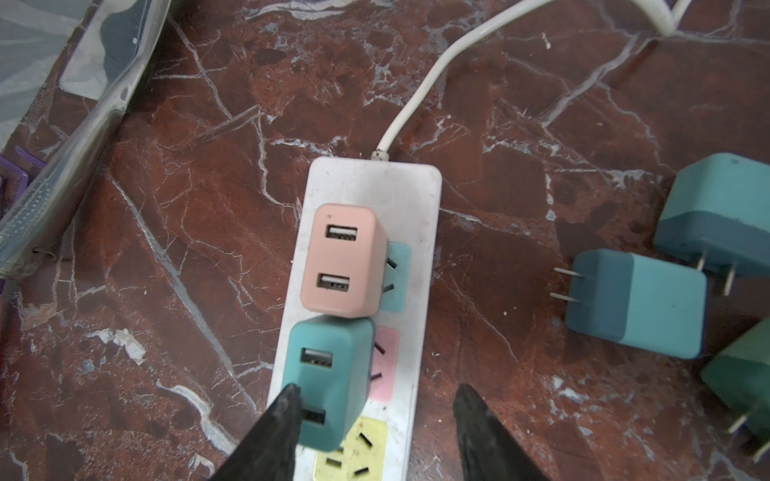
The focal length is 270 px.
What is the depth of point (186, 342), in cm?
19.2
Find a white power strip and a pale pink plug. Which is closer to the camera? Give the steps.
White power strip: pixel (416, 199), depth: about 14.9 cm
Pale pink plug: pixel (339, 259), depth: about 10.3 cm
Compare the depths: 10.3 < 14.9
Closer: pale pink plug
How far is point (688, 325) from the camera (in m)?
0.12
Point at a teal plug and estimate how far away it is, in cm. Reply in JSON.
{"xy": [329, 375], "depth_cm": 9.7}
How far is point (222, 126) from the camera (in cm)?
21.5
